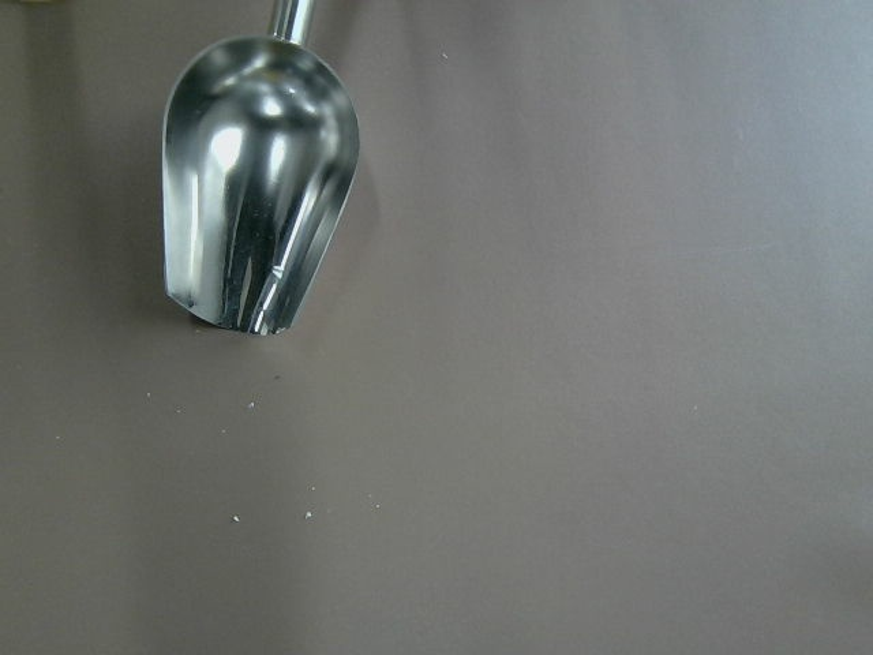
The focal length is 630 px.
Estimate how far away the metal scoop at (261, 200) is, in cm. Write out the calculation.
Real size: about 14.6 cm
Edges: (261, 37), (261, 333)
Size in pixels = 333 - 37 = 296 px
Depth = focal length * real size / size in pixels = 630 * 14.6 / 296 = 31.1 cm
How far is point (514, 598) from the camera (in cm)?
34.9
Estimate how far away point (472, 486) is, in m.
0.349
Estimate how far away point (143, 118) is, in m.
0.346
